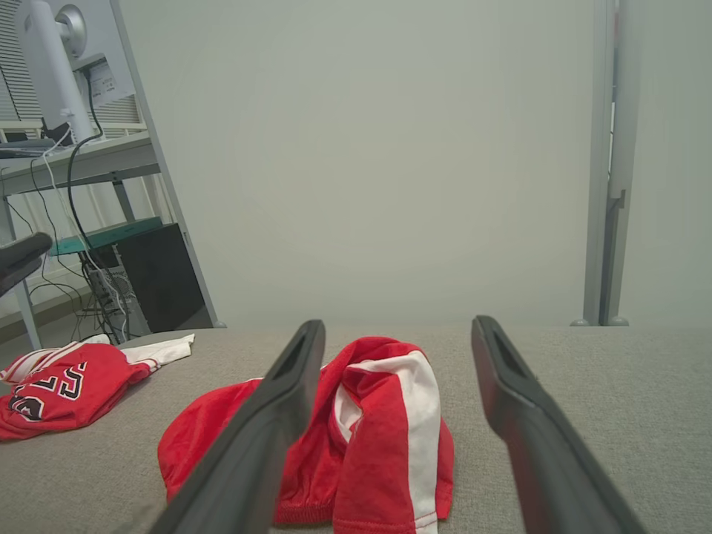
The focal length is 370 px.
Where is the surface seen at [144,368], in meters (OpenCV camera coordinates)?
(-0.282, 0.136, 0.506)

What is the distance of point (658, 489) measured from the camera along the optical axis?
0.214 m

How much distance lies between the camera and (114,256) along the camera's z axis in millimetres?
1467

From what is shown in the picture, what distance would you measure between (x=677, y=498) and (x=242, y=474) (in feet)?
0.978

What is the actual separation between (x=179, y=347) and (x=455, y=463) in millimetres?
456

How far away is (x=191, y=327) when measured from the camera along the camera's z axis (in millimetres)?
1843

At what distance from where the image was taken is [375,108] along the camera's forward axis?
74.7 cm

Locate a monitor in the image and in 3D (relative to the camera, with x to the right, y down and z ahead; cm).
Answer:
(52, 45), at (-80.4, -58.7, 105.9)

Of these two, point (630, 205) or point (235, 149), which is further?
point (235, 149)

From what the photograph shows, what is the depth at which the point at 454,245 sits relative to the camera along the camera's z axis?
0.771 m

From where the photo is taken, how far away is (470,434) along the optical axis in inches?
11.65

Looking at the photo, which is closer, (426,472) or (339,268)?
(426,472)

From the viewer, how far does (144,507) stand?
0.297 metres

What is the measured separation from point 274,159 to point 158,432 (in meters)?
0.626

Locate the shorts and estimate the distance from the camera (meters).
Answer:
(371, 423), 0.220 meters

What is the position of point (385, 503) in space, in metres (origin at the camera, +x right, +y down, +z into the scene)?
(0.018, 0.146, 0.213)

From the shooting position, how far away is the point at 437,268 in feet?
2.620

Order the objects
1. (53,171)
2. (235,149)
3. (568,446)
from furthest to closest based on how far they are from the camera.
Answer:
(53,171) → (235,149) → (568,446)

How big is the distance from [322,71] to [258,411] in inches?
31.59
